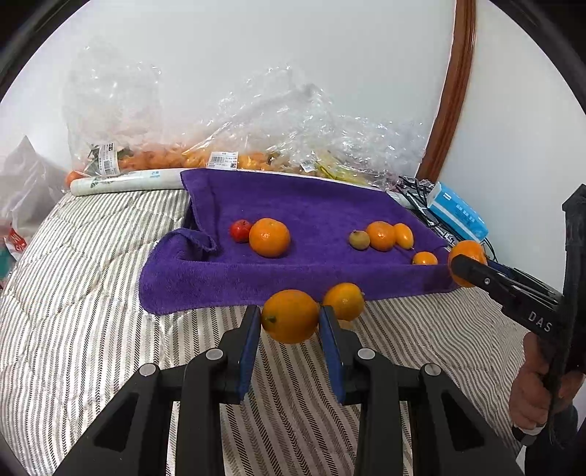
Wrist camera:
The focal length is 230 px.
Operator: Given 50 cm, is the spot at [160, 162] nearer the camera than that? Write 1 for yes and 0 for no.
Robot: 1
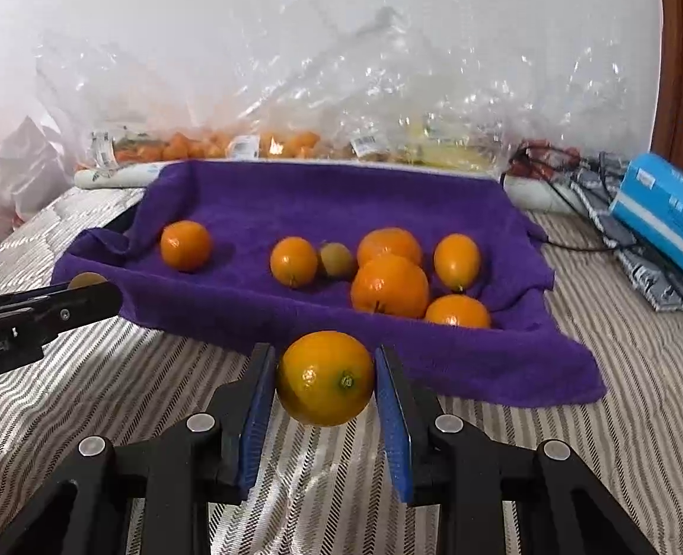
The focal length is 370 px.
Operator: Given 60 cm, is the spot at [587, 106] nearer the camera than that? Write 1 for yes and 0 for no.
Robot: 1
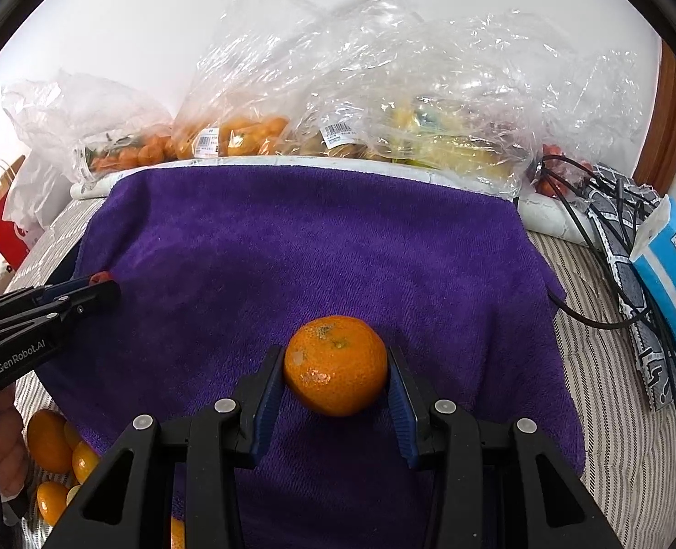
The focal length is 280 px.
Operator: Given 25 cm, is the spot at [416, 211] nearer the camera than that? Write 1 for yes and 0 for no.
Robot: 1
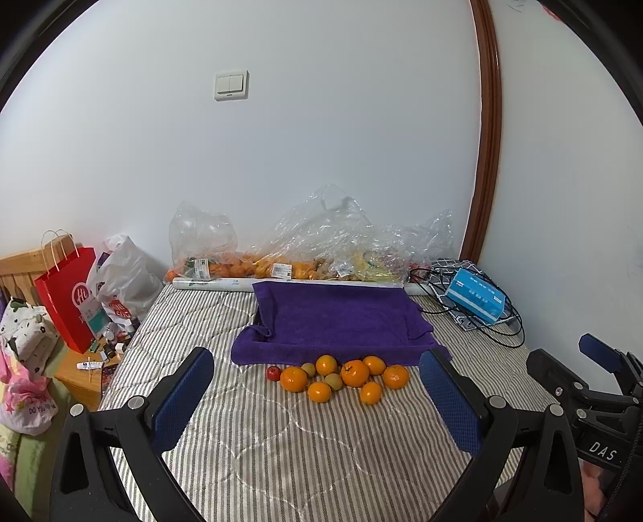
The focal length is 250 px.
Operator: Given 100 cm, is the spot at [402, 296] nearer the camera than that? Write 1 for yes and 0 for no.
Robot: 1
